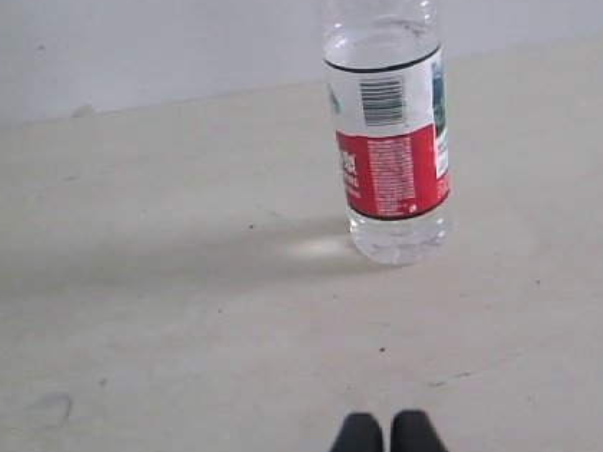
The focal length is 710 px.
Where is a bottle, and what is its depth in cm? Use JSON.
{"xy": [382, 42], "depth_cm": 34.7}
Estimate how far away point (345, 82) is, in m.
0.360
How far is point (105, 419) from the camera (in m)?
0.361
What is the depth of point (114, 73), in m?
0.649
